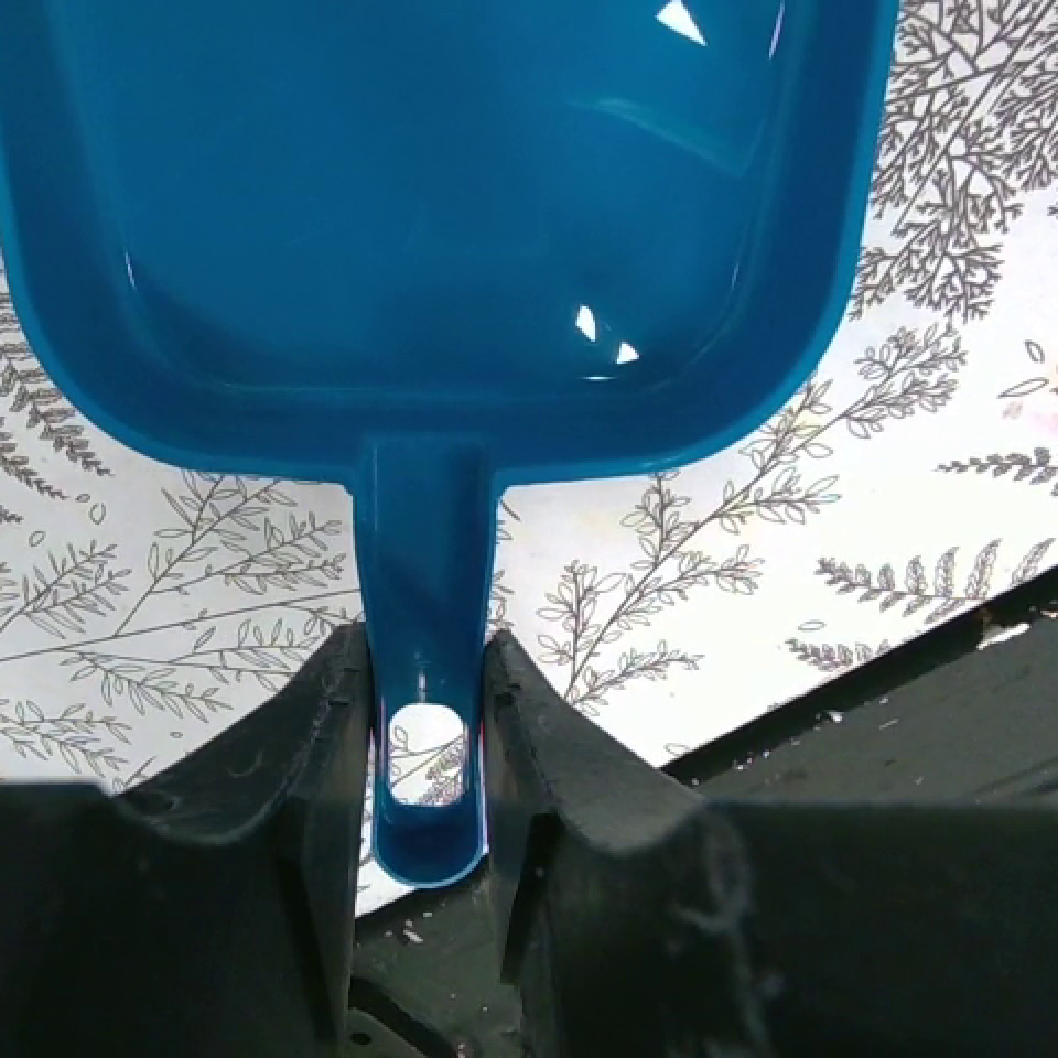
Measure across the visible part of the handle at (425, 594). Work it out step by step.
Actual size ≈ 7.4 cm
Endpoints: (425, 437), (425, 884)
Size in pixels = 884 − 437 = 447 px
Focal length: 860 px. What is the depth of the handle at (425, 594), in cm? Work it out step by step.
Distance = focal length × actual size ÷ size in pixels = 860 × 7.4 ÷ 447 = 14.2 cm
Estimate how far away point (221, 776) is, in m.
0.082
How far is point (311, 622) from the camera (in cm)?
19.2
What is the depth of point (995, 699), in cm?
18.5
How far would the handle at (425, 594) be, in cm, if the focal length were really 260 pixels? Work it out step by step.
Distance = focal length × actual size ÷ size in pixels = 260 × 7.4 ÷ 447 = 4.3 cm
